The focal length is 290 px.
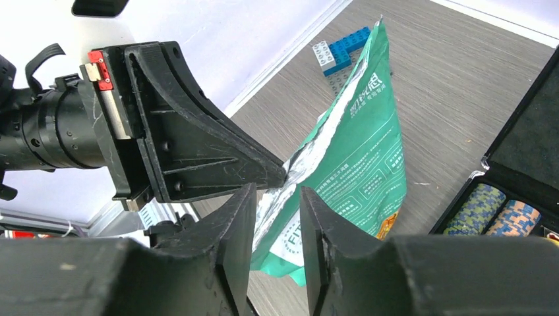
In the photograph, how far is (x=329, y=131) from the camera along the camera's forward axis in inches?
7.74

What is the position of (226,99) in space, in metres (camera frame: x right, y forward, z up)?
(-0.151, 0.789, 0.166)

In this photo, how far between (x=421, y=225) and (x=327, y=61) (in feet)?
1.219

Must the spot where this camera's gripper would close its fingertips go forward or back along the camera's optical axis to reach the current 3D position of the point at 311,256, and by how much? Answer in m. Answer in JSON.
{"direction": "back", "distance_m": 0.052}

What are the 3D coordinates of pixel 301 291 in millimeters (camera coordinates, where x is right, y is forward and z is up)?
(36, 500, -235)

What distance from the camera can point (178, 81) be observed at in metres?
0.181

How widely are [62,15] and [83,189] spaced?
688 millimetres

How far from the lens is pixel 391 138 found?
10.62 inches

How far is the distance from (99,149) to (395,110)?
0.234 metres

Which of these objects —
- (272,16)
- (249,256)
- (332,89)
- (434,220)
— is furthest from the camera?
(272,16)

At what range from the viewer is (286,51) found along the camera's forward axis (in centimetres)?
74.3

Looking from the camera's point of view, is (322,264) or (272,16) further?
(272,16)

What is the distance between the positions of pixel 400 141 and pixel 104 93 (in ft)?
0.819

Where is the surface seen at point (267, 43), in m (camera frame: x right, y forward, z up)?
(-0.034, 0.751, 0.304)

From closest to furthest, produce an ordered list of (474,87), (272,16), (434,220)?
(434,220) < (474,87) < (272,16)

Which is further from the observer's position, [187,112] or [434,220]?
[434,220]

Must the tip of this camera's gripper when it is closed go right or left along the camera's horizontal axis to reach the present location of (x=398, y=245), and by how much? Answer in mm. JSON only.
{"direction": "right", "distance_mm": 18}

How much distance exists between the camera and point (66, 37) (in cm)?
14.8

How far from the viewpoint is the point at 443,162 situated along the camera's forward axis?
491 mm

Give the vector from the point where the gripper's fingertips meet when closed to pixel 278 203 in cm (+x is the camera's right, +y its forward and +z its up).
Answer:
(0.1, 4.9, -1.4)

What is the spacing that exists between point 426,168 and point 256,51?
0.502 metres

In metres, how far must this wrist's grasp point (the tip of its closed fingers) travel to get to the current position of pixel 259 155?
0.045

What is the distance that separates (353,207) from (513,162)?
0.294 meters

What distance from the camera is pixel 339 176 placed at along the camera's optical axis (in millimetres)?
267

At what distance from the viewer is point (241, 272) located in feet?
0.350

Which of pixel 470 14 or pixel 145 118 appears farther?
pixel 470 14

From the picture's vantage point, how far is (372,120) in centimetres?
25.0
